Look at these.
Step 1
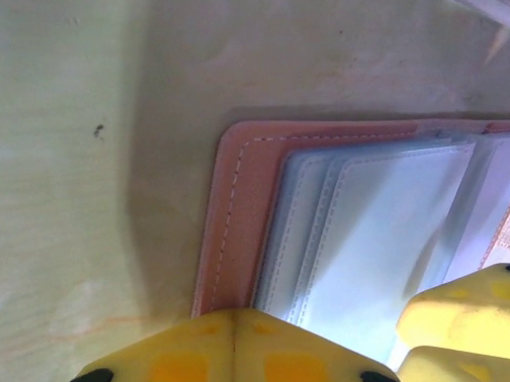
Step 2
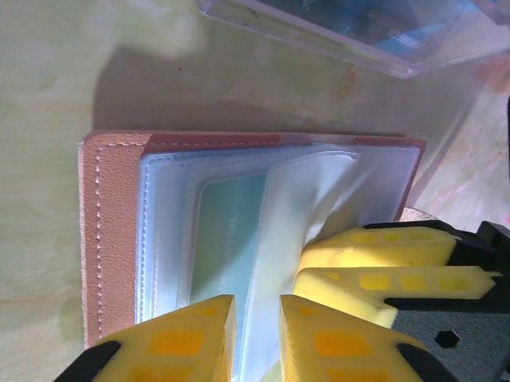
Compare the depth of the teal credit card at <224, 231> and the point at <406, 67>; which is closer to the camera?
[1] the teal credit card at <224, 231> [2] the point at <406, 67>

[1] the teal credit card at <224, 231>

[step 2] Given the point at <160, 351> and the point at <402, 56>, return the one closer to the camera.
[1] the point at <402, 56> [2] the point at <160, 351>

[2] the point at <160, 351>

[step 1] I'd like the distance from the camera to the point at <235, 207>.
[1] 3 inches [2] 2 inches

[1] 3 inches

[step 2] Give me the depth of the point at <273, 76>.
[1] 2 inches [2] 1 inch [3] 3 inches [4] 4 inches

[4] 4 inches

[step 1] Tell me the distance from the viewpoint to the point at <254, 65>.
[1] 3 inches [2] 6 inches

[1] 3 inches

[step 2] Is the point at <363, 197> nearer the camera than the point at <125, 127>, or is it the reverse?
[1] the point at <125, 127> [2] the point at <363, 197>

[1] the point at <125, 127>

